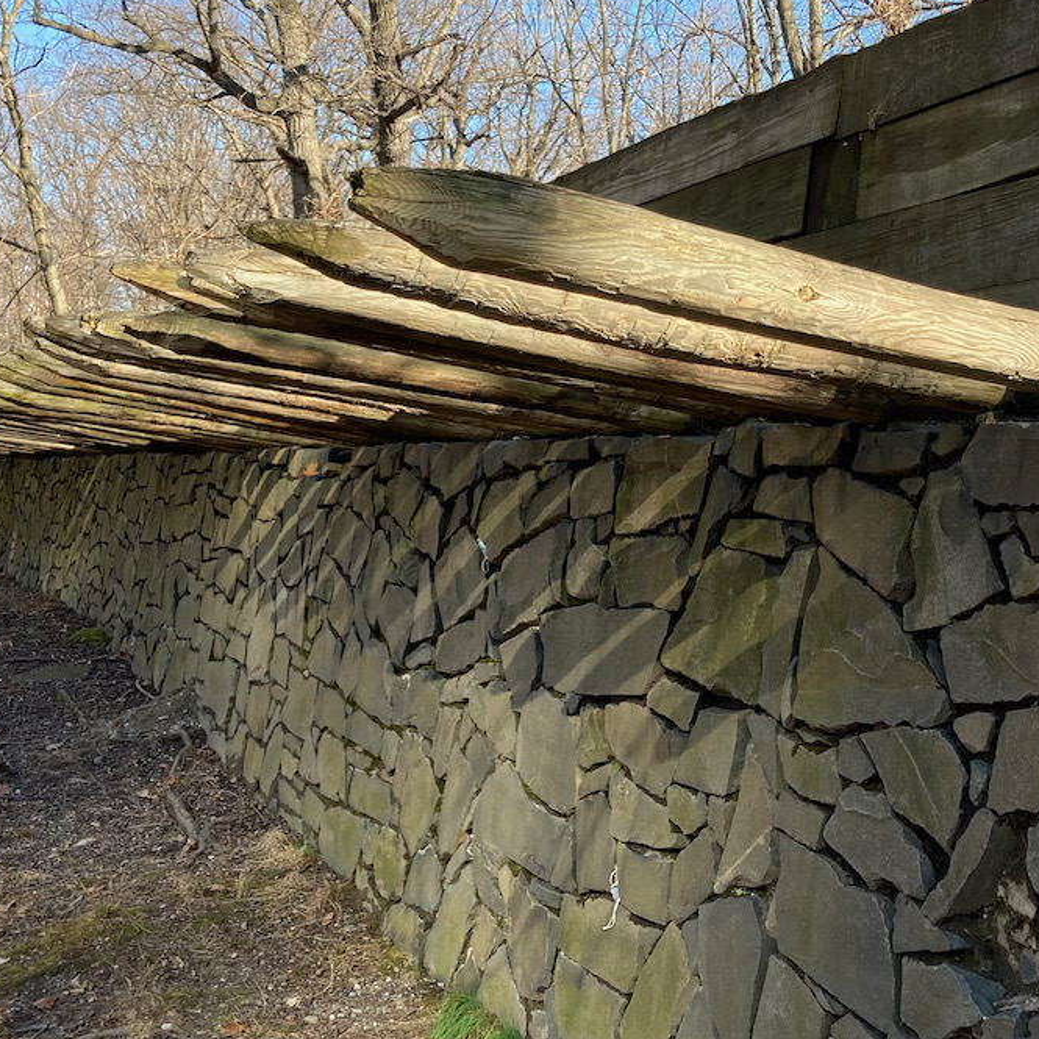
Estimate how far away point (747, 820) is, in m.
3.184
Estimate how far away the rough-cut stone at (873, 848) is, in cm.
278.9
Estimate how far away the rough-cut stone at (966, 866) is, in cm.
264.3
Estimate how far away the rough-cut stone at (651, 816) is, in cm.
365.1
